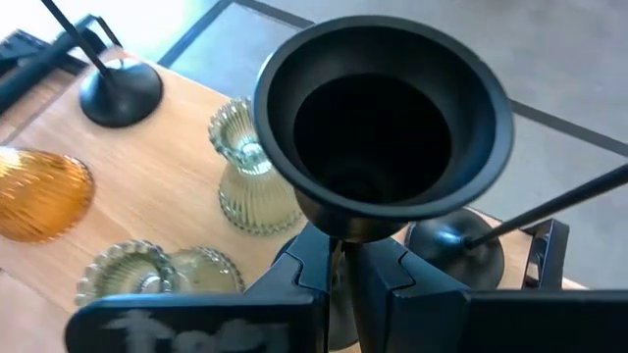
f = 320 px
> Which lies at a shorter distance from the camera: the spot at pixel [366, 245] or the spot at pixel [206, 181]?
The spot at pixel [366, 245].
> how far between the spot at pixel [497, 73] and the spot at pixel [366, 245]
179.5 cm.
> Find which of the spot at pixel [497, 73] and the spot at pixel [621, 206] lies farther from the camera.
The spot at pixel [497, 73].
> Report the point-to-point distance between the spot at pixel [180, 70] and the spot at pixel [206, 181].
148.4 cm.
